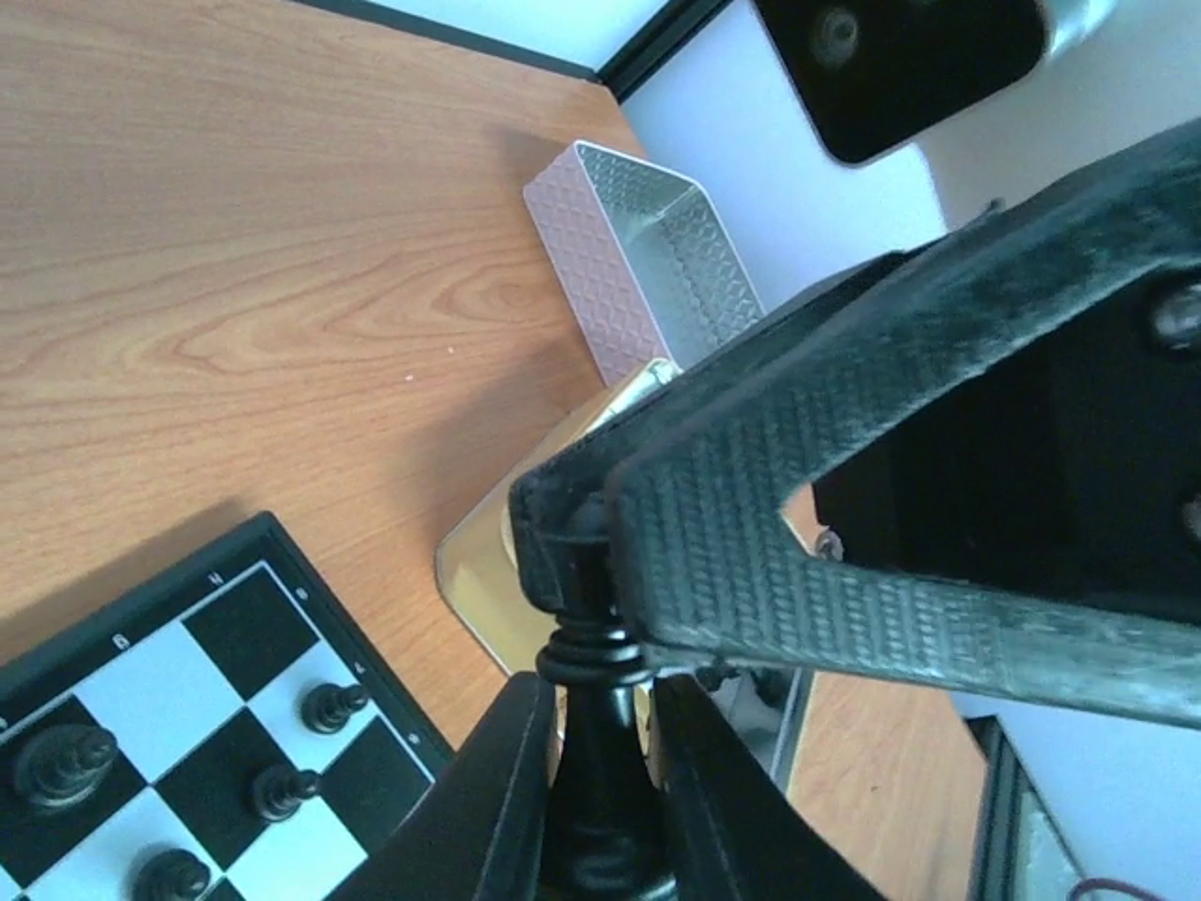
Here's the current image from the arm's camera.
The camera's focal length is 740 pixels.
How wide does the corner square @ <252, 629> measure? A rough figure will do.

29 millimetres

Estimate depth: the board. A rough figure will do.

214 millimetres

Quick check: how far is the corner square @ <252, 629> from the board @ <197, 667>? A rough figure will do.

19 millimetres

